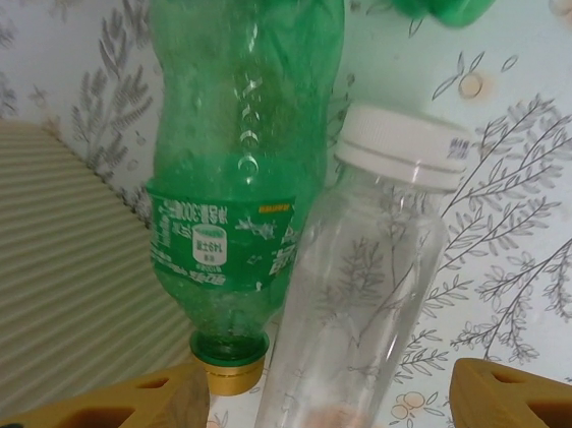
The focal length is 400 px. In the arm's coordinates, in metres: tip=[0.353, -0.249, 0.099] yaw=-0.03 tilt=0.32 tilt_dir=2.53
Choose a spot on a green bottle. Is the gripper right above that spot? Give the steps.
Green bottle: at (244, 160)
Spot straight below the gripper: (383, 259)
Error right in the image: about -0.034 m
Error up in the image: about 0.048 m
Image right, in the arm's axes = (cos(yaw), sin(yaw)) = (cos(-0.03), sin(-0.03)) = (1.000, -0.030)
Image up, in the arm's axes = (-sin(yaw), cos(yaw)) = (0.030, 1.000)
Move = error right * image right + error up * image up = -0.034 * (1.000, -0.030) + 0.048 * (0.030, 1.000) = (-0.033, 0.049) m
Goal = tip + move = (0.353, -0.249) + (-0.033, 0.049) = (0.320, -0.200) m
Length of the move = sqrt((-0.033)^2 + 0.049^2) = 0.059 m
Lined up (within 0.02 m)? 0.059 >= 0.02, so no
